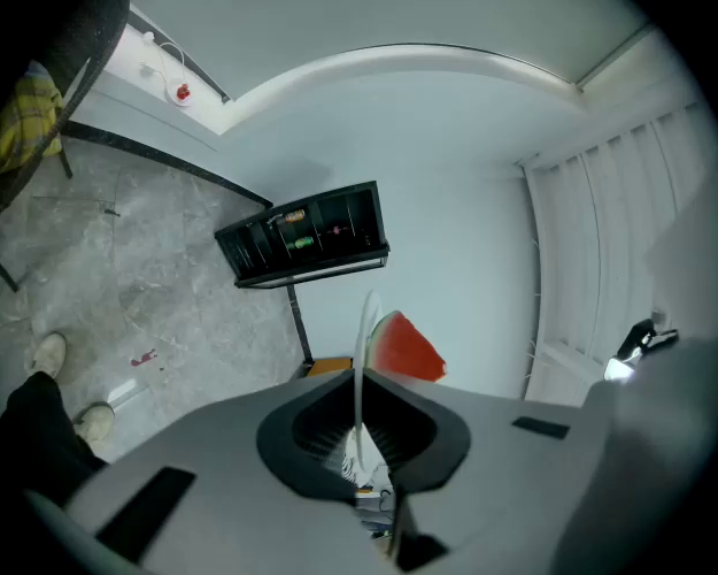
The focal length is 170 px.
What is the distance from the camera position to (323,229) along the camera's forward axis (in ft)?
3.670

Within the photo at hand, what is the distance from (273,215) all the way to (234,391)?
1.126 m

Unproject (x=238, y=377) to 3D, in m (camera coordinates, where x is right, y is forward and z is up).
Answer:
(-0.804, 0.948, -0.604)

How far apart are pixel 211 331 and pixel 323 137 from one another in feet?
4.258

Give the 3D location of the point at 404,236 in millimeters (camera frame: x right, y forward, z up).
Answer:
(402, 1452, 448)

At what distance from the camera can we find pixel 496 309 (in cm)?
146.1

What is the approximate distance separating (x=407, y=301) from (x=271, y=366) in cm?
129.5

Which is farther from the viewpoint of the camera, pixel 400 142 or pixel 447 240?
pixel 447 240

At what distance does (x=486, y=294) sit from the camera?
1.451 meters

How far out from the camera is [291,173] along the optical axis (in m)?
1.090

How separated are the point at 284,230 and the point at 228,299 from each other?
594 millimetres

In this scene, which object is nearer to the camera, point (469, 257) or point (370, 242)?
point (370, 242)

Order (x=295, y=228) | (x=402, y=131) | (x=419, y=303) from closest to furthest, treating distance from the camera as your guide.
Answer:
(x=402, y=131) → (x=295, y=228) → (x=419, y=303)

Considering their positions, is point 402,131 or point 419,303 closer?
point 402,131

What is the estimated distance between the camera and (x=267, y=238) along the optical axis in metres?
1.059

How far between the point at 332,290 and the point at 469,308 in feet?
4.315

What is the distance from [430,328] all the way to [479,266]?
75.1cm

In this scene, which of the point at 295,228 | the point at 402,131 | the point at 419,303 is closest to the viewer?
the point at 402,131

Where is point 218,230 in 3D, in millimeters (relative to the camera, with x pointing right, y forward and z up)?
(-905, 912, 365)

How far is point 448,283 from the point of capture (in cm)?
147.5

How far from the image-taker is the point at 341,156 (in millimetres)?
1005

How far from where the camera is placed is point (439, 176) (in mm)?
1330

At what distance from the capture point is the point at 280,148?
31.62 inches
